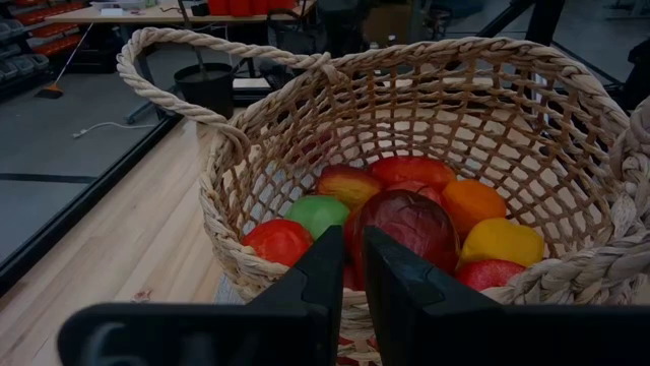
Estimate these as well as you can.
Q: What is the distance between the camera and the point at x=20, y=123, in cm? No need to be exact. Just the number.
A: 306
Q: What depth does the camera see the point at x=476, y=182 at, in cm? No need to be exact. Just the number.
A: 35
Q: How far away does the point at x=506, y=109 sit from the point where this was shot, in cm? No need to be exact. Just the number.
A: 31
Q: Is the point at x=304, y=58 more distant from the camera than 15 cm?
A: yep
